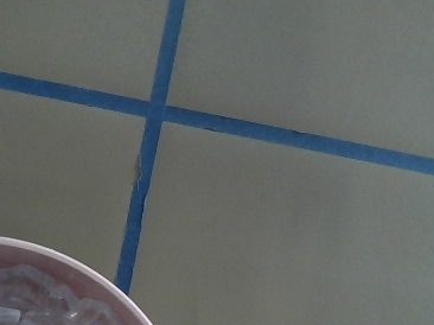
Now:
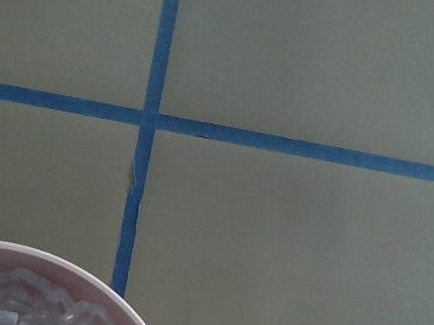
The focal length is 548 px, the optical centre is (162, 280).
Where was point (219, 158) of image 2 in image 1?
[228, 152]
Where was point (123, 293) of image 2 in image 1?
[128, 290]
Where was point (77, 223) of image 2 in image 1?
[81, 218]
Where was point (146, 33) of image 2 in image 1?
[154, 22]
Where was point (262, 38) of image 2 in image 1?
[273, 28]
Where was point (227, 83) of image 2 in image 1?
[236, 74]
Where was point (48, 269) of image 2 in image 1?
[51, 266]
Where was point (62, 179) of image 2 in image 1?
[66, 172]
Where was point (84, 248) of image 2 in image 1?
[88, 243]
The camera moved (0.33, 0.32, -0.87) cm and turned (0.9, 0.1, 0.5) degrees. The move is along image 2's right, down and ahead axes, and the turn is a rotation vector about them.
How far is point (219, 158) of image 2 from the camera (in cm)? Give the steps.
In image 1: (228, 152)
Lens distortion: small
Corrected for the turn = (228, 152) rotated by (-0.9, -0.1, -0.5) degrees = (226, 161)
Parallax in x = 226 - 219 = 7 px, too small to triangulate
Depth by eye: about 35.7 cm
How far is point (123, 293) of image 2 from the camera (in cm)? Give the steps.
In image 1: (128, 290)
Lens distortion: small
Corrected for the turn = (128, 290) rotated by (-0.9, -0.1, -0.5) degrees = (127, 299)
Parallax in y = 299 - 293 = 6 px, too small to triangulate
Depth by eye: about 35.6 cm
